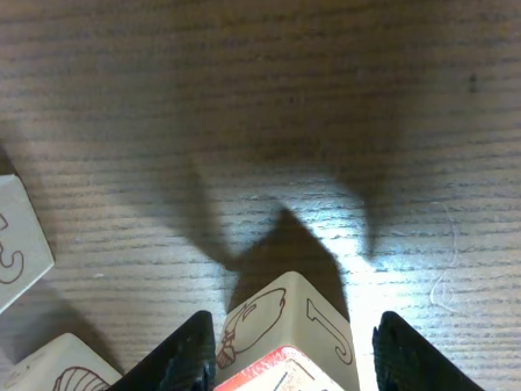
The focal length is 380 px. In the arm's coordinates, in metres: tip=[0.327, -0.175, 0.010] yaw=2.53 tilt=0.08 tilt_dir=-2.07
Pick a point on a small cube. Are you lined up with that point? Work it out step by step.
Small cube: pixel (283, 317)
Where the gripper would land: (288, 334)
Offset right in the picture ~ -0.001 m
Offset up in the picture ~ 0.005 m
Picture right, in the arm's axes = (cos(yaw), sin(yaw)) = (cos(2.53), sin(2.53)) = (-0.819, 0.574)
Picture up, in the arm's axes = (-sin(yaw), cos(yaw)) = (-0.574, -0.819)
Move = offset right * picture right + offset up * picture up = -0.001 * (-0.819, 0.574) + 0.005 * (-0.574, -0.819) = (-0.002, -0.005) m
New position = tip + move = (0.327, -0.175) + (-0.002, -0.005) = (0.325, -0.180) m
Distance to move = sqrt((-0.002)**2 + (-0.005)**2) = 0.005 m
Lined up (within 0.02 m)? 0.005 < 0.02, so yes
